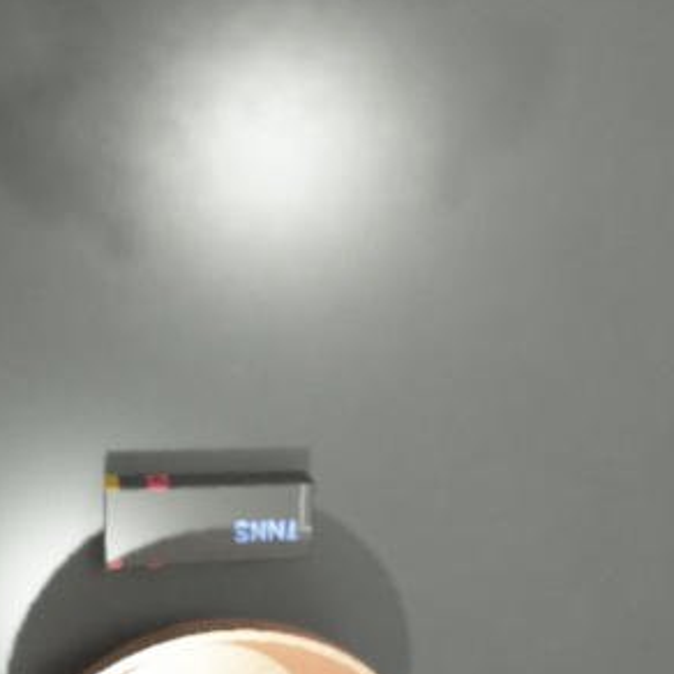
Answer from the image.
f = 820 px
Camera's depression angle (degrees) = 72
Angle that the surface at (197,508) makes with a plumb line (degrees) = 90
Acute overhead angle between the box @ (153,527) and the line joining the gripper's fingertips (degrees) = 2
